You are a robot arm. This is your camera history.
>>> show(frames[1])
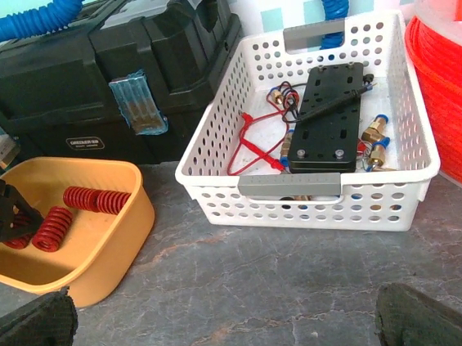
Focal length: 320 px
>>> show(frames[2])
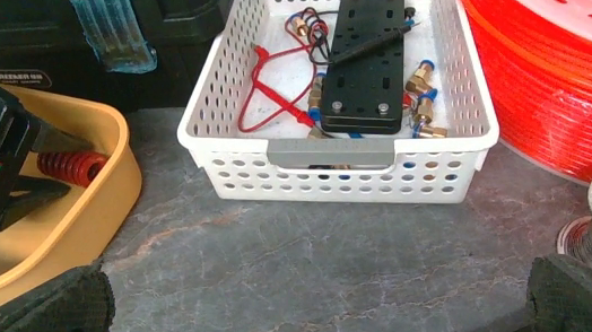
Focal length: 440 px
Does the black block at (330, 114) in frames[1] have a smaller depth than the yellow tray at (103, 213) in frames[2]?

Nope

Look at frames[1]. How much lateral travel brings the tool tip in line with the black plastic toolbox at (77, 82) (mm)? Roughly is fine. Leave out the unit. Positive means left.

160

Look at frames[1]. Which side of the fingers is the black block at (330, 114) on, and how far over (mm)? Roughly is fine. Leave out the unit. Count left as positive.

-129

